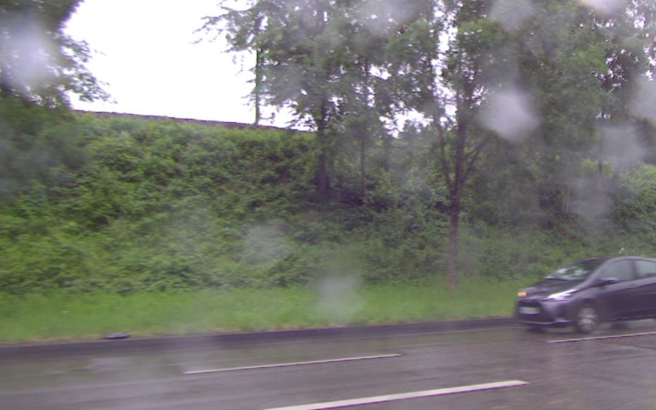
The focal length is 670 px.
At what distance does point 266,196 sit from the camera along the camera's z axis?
25046 millimetres

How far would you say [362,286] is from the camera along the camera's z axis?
1792 centimetres

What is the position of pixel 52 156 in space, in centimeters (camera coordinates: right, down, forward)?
(-572, -96, 1496)

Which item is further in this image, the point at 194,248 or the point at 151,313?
the point at 194,248

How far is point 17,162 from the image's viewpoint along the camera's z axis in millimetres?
13914

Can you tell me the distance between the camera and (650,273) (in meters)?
13.5

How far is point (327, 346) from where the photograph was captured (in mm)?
13651

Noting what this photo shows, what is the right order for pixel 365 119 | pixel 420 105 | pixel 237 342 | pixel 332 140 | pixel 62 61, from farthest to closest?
1. pixel 332 140
2. pixel 62 61
3. pixel 365 119
4. pixel 420 105
5. pixel 237 342

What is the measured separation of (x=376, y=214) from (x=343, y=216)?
1.29m

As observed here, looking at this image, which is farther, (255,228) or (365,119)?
(255,228)

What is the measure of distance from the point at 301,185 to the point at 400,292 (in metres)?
9.74

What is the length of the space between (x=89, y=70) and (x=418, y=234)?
11.8 m

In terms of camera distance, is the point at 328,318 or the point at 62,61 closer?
the point at 328,318

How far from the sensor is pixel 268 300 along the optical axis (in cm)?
1514

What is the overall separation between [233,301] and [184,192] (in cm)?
920

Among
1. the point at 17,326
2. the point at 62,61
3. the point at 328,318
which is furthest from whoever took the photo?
the point at 62,61

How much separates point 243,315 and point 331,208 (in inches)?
490

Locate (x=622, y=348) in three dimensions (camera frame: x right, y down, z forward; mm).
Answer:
(4442, 2078, 9568)

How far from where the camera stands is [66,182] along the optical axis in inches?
896

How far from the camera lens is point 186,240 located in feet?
67.5

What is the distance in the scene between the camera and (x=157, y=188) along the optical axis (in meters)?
23.6

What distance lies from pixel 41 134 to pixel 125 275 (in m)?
4.75

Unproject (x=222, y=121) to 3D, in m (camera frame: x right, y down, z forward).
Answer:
(-4.50, -3.43, 30.00)
